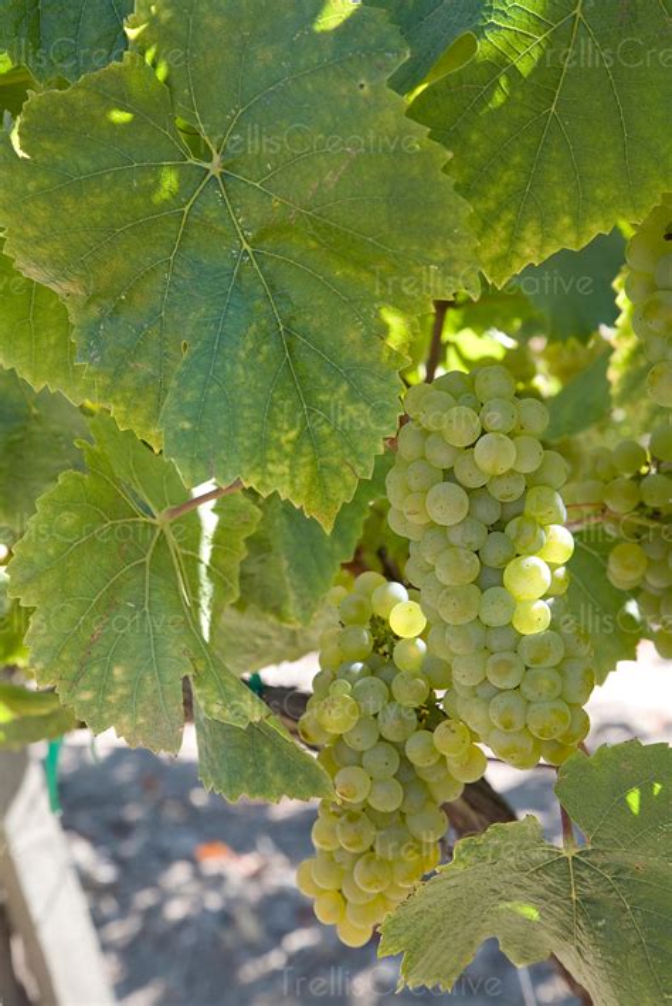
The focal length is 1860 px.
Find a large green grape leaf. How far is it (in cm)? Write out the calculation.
Location: (122, 595)
Edge pixels: (94, 420), (156, 748)
Size in the image = √((156 - 94)² + (748 - 420)²) = 334 px
True size ≈ 11.7 cm
Distance = focal length · true size / size in the image = 1860 · 11.7 / 334 = 65.2 cm
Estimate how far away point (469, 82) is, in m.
0.58
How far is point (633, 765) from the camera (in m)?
0.60
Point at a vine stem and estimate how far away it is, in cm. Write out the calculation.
Location: (199, 502)
Edge pixels: (159, 519), (241, 482)
Size in the image = √((241 - 159)² + (519 - 482)²) = 90 px
True size ≈ 3.3 cm
Distance = focal length · true size / size in the image = 1860 · 3.3 / 90 = 68.2 cm
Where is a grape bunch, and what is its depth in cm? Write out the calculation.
Location: (492, 561)
Edge pixels: (452, 371), (535, 763)
Size in the image = √((535 - 452)² + (763 - 371)²) = 401 px
True size ≈ 12.7 cm
Distance = focal length · true size / size in the image = 1860 · 12.7 / 401 = 58.9 cm
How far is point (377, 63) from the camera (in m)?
0.56
